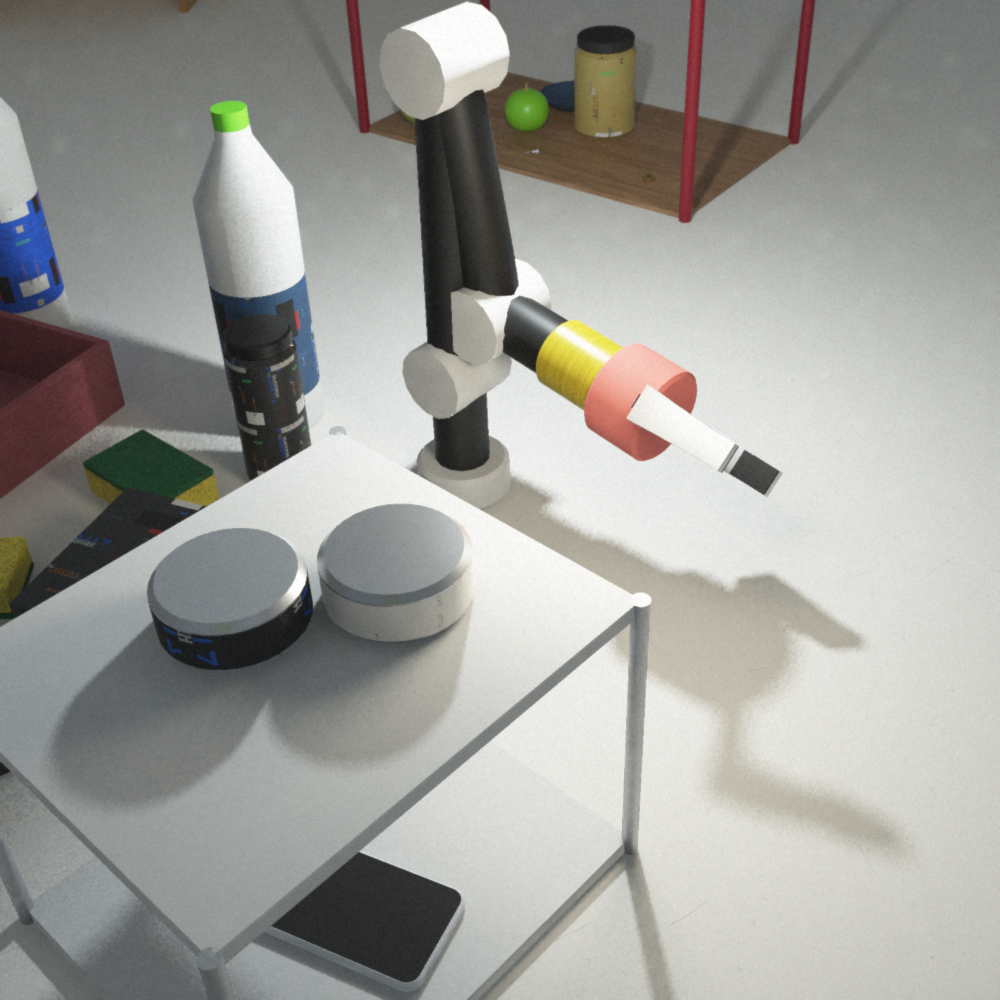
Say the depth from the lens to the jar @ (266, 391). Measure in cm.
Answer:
109.0 cm.
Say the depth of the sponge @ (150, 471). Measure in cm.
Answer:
113.1 cm.
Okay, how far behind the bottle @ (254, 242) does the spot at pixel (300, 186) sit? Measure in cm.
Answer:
58.9 cm.
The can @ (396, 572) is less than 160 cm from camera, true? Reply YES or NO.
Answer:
YES.
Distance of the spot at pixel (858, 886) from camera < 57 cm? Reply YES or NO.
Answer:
NO.
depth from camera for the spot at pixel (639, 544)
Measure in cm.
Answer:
108.3 cm.
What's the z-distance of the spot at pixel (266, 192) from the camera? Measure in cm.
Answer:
108.7 cm.
